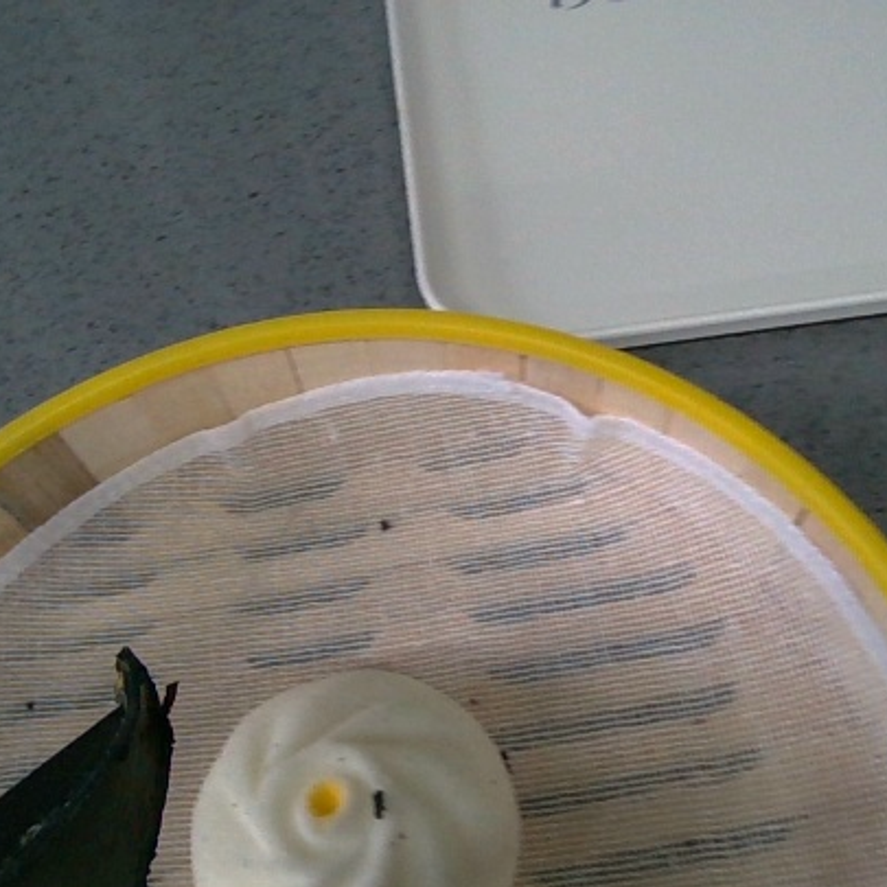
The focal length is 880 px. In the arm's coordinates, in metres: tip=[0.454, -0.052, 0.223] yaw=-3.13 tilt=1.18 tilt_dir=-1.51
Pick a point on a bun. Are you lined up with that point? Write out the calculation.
Bun: at (355, 844)
Going straight down, the gripper lands at: (526, 875)
Error right in the picture: about -0.025 m
Error up in the picture: about -0.001 m
Picture right, in the arm's axes = (cos(yaw), sin(yaw)) = (cos(-3.13), sin(-3.13)) = (-1.000, -0.012)
Picture up, in the arm's axes = (-sin(yaw), cos(yaw)) = (0.012, -1.000)
Move = error right * picture right + error up * picture up = -0.025 * (-1.000, -0.012) + (-0.001) * (0.012, -1.000) = (0.025, 0.001) m
Target = tip + move = (0.454, -0.052) + (0.025, 0.001) = (0.479, -0.051) m
Length of the move = sqrt(0.025^2 + 0.001^2) = 0.025 m
Lined up (within 0.02 m)? 0.025 >= 0.02, so no
